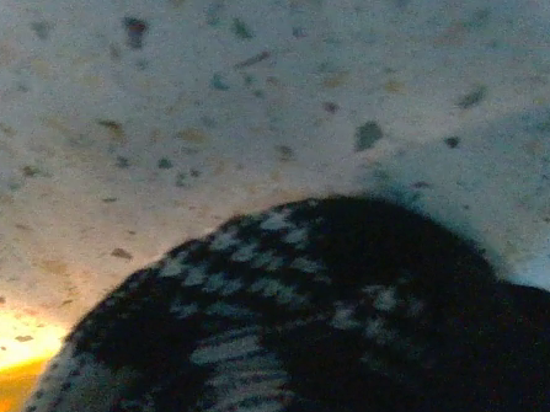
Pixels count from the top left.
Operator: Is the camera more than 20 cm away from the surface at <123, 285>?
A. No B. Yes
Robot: A
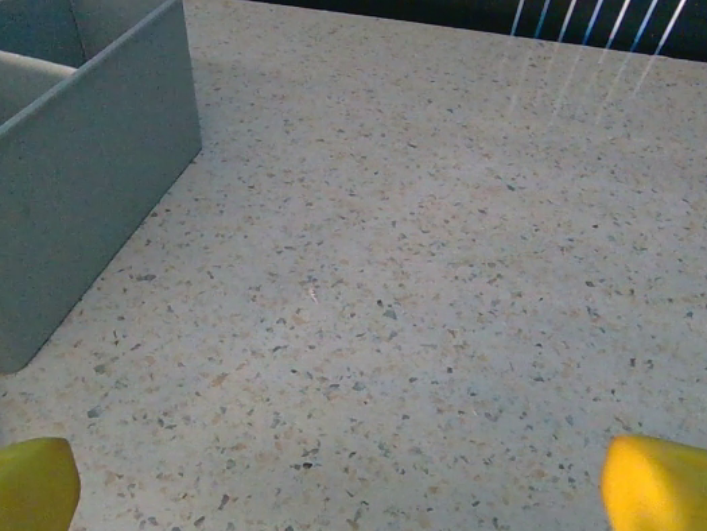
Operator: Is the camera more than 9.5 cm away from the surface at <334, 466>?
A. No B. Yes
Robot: B
